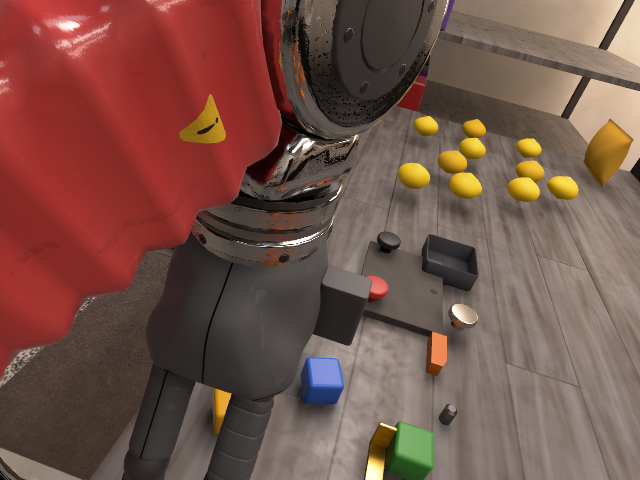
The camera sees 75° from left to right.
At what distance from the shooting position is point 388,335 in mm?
793

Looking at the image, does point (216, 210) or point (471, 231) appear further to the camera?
point (471, 231)

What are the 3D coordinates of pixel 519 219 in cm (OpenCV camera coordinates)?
(62.2, -6.4, 130.3)

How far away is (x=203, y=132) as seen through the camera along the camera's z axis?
0.09 metres

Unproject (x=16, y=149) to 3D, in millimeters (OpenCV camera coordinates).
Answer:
(-48, -14, 66)

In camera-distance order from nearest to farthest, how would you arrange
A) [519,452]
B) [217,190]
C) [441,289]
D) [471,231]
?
[217,190]
[519,452]
[441,289]
[471,231]

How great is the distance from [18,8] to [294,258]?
106mm

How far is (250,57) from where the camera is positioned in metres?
0.09

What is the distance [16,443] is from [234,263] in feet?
4.90

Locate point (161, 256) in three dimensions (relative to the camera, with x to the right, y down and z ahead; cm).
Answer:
(-75.5, 7.9, 199.0)

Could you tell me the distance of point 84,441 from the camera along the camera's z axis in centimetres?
126.6

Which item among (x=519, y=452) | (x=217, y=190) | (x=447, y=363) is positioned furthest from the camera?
(x=447, y=363)

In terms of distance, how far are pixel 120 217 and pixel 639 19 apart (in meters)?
4.03

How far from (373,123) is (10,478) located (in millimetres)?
1032

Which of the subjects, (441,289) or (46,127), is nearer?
(46,127)

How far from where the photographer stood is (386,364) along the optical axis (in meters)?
0.74

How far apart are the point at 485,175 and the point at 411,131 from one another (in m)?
0.39

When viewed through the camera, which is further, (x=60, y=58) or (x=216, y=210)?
(x=216, y=210)

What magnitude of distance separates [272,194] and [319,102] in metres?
0.03

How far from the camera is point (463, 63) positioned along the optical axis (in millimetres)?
3402

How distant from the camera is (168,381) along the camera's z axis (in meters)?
0.18

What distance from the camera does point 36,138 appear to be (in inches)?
2.70

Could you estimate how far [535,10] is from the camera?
310.2 cm
